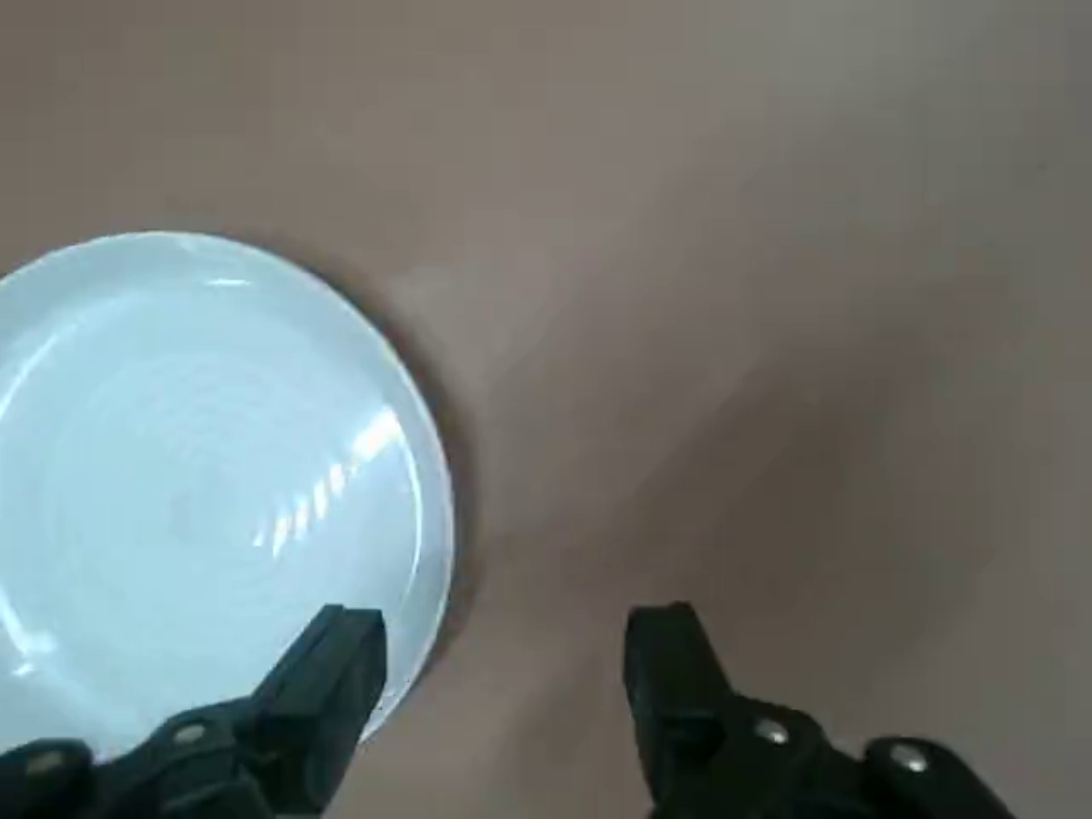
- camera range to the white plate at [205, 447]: 0.225 metres
